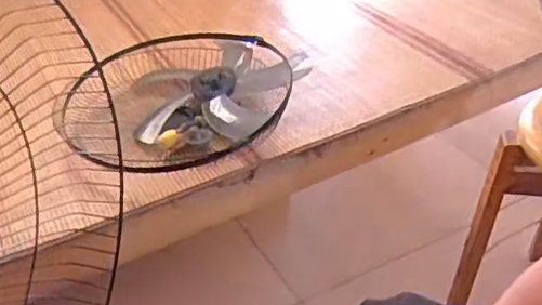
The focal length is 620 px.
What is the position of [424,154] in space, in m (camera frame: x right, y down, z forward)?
(0.338, 0.000, 1.469)

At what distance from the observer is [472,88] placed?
1.144 m

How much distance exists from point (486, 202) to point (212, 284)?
0.498 m

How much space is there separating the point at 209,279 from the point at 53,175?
377 millimetres

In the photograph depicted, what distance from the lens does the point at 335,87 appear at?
1134 mm

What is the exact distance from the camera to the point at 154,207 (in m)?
0.929

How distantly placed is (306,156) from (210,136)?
0.165 meters

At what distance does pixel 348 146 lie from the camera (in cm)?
108.6

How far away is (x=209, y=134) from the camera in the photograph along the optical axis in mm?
988

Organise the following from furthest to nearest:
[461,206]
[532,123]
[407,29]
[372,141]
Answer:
[461,206] → [407,29] → [372,141] → [532,123]

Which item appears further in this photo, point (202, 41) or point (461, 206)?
point (461, 206)

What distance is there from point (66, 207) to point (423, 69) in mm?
666

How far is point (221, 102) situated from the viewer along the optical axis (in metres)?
1.034

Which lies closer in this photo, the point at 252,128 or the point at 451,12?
the point at 252,128

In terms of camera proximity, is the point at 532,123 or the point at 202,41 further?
the point at 202,41

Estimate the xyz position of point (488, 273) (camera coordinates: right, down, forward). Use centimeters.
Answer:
(39.9, 22.2, 126.2)

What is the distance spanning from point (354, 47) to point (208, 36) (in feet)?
0.920

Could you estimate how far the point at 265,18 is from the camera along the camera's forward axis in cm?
134.0

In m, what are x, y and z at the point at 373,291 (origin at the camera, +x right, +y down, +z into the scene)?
(0.195, 0.269, 1.291)

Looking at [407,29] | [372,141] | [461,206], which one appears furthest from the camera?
[461,206]

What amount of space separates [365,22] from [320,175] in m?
0.360

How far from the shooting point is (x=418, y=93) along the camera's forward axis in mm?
1102

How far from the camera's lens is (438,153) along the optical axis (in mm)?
1472
